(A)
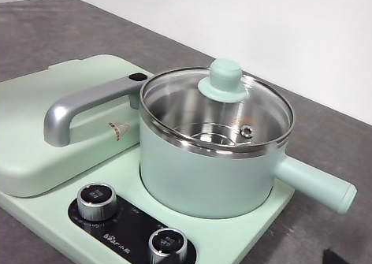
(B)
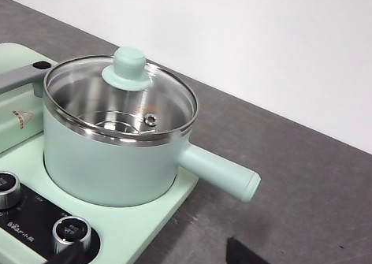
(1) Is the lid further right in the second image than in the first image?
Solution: no
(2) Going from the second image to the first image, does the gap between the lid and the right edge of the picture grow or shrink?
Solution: shrink
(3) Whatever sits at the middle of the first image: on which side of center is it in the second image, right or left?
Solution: left
